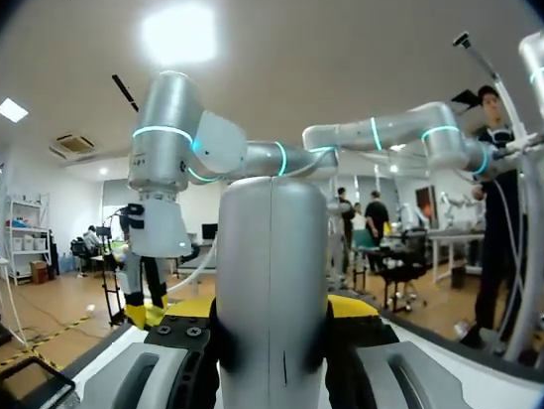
How far is the grey cylindrical probe at x=272, y=249 from pixel x=98, y=172?
[a] 8.69 m
[b] 2.73 m
[c] 4.02 m
[d] 5.91 m
Answer:
d
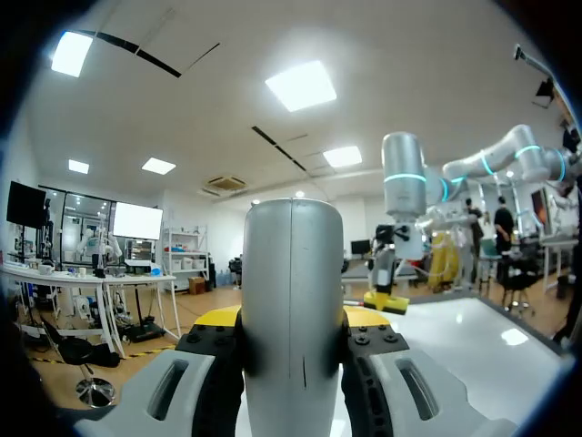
How far is pixel x=237, y=146 from pixel x=375, y=292?
[a] 2.97 m
[b] 20.60 m
[c] 10.81 m
[d] 5.67 m
Answer:
a
